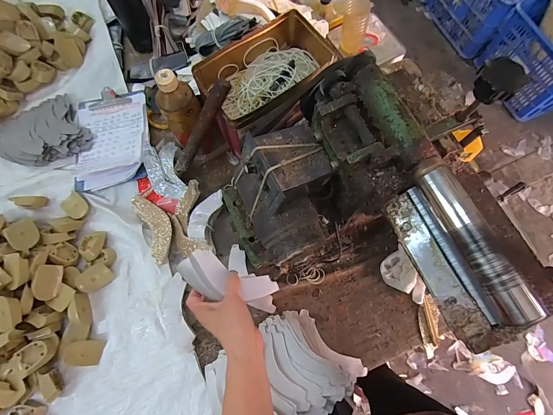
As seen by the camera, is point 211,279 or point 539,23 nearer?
point 211,279

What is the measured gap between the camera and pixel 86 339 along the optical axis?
0.501 meters

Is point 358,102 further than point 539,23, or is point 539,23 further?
point 539,23

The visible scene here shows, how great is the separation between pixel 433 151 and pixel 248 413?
1.112 feet

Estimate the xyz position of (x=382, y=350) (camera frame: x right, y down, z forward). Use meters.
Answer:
(0.178, 0.240, 0.494)

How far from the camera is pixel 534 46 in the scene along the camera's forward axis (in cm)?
124.3

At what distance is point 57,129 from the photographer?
616 millimetres

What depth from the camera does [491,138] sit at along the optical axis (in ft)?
4.629

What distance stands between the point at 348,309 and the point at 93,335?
448 millimetres

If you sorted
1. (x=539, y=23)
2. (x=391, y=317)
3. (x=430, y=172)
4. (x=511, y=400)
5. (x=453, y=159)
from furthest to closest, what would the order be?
(x=539, y=23), (x=511, y=400), (x=391, y=317), (x=453, y=159), (x=430, y=172)

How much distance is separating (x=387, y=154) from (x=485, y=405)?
1.258m

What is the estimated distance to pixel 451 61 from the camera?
157.8 cm

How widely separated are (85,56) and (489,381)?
5.401 ft

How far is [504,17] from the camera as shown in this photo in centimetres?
129.1

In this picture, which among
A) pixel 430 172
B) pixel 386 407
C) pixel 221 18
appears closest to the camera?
pixel 430 172

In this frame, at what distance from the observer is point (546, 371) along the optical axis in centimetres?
111.6

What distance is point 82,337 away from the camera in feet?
1.629

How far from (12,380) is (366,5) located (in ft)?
4.274

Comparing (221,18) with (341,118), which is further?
(221,18)

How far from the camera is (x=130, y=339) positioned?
50.8 cm

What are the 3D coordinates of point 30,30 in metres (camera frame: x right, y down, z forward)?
(-0.559, -0.401, 0.681)

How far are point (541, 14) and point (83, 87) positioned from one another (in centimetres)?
178.9

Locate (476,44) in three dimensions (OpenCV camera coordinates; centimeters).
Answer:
(95.8, -77.8, 144.6)
